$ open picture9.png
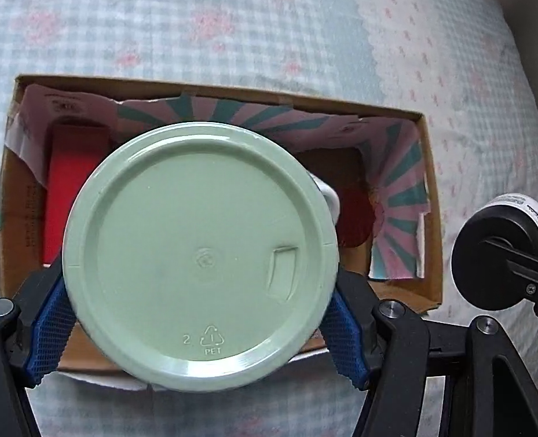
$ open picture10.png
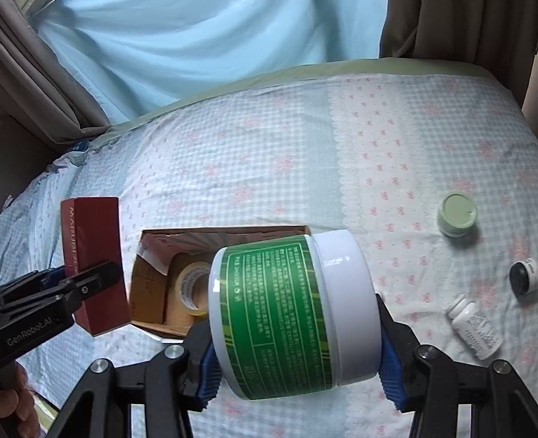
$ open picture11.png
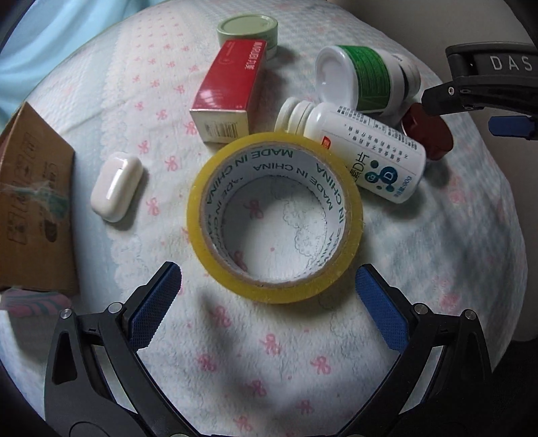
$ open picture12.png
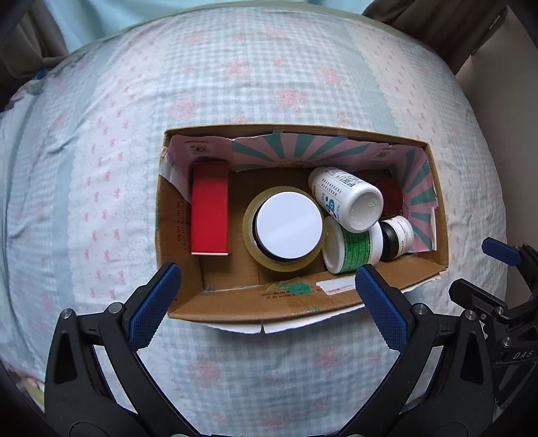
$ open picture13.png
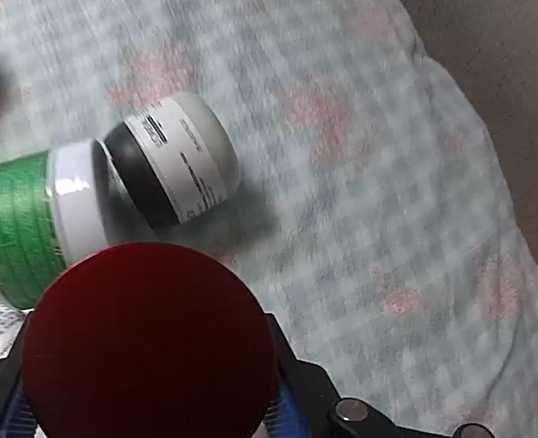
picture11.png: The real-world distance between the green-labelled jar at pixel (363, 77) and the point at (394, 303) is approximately 5.5 inches.
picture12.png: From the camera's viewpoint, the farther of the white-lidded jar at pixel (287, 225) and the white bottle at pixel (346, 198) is the white-lidded jar.
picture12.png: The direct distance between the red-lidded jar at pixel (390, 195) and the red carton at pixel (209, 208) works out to 8.8 inches.
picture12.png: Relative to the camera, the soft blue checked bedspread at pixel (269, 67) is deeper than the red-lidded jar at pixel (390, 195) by 2.5 inches.
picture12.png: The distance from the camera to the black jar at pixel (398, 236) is 8.5 inches.
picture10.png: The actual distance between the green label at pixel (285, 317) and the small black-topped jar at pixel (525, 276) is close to 16.0 inches.
